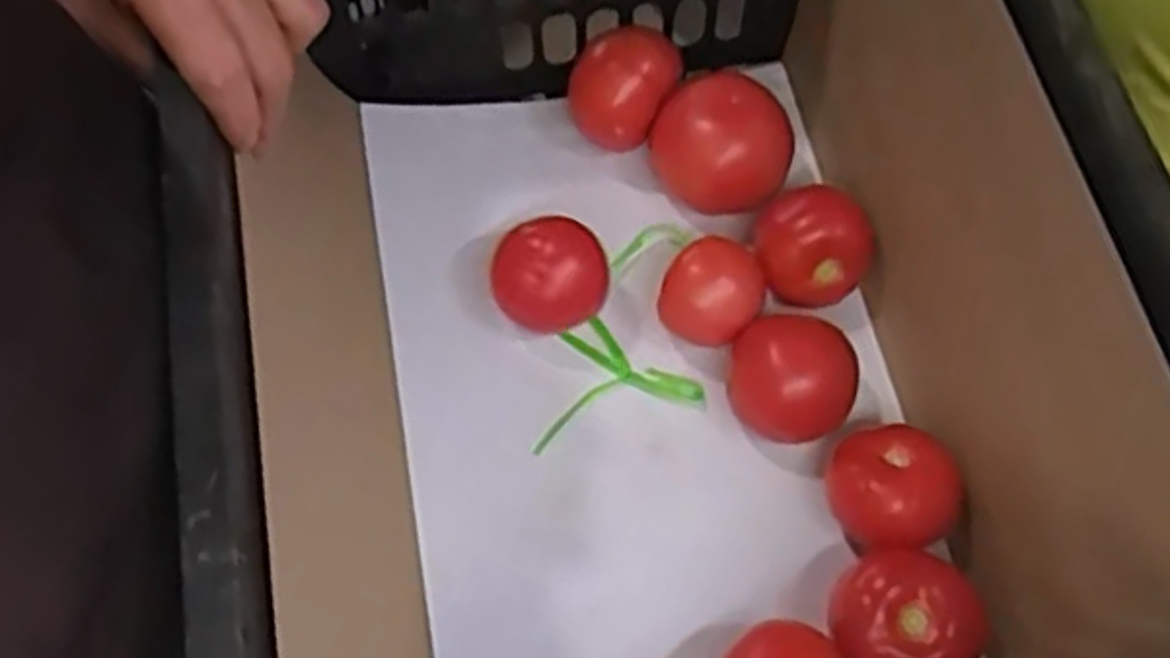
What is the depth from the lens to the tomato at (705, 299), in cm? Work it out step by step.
Edge pixels: (711, 235), (711, 348)
Actual size across the line of sight ≈ 6.4 cm
Size in pixels = 348 - 235 = 113 px
Focal length ≈ 1080 px
Depth = focal length · actual size / size in pixels = 1080 · 6.4 / 113 = 61.2 cm
